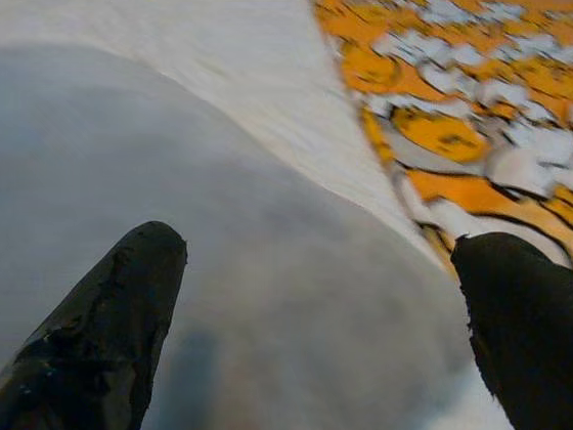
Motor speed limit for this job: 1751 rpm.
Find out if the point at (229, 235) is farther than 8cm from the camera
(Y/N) Y
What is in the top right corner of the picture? It is something with an orange, yellow and white cartoon-style print with black outlines.
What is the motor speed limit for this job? The motor speed limit is 1751 rpm.
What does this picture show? Two dark gripper fingers reach in over a large, blurry grey shape on a pale surface, with an orange and white cartoon-patterned item at the upper right.
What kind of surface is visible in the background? A plain whitish surface
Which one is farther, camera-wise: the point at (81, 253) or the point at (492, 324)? The more distant is the point at (81, 253).
